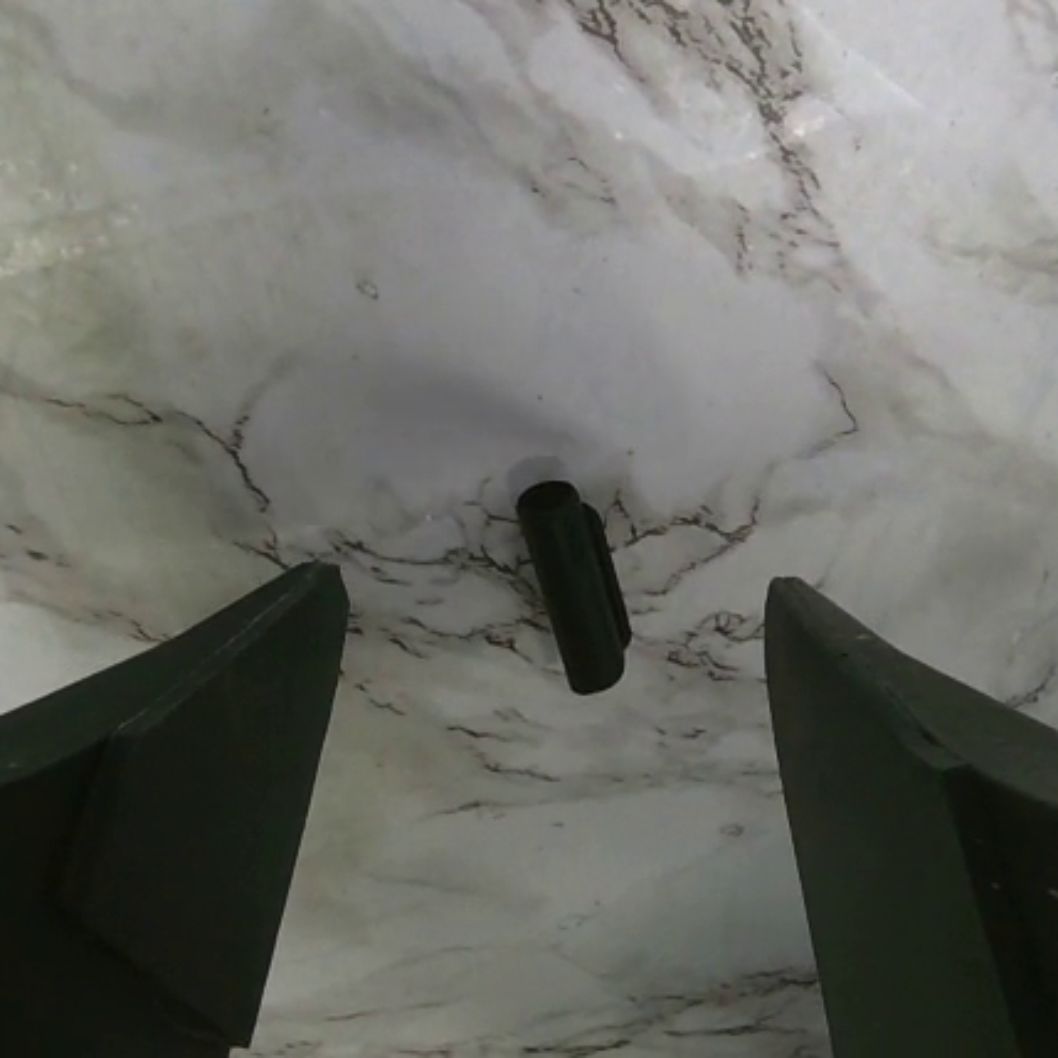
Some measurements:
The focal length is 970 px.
A gripper closing on the small black cap needs an opening of about 1.4 centimeters.
The range from the camera to the small black cap is 17.2 centimeters.
